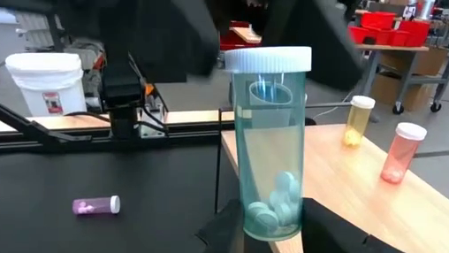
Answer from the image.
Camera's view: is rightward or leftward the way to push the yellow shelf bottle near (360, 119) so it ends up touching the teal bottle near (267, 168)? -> leftward
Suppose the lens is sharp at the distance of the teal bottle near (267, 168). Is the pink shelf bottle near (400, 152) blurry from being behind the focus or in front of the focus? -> behind the focus
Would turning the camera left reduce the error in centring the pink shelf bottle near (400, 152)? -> no
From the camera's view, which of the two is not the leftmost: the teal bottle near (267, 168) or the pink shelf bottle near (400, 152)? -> the pink shelf bottle
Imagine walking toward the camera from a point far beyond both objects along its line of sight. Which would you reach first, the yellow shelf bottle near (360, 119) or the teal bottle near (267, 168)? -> the yellow shelf bottle
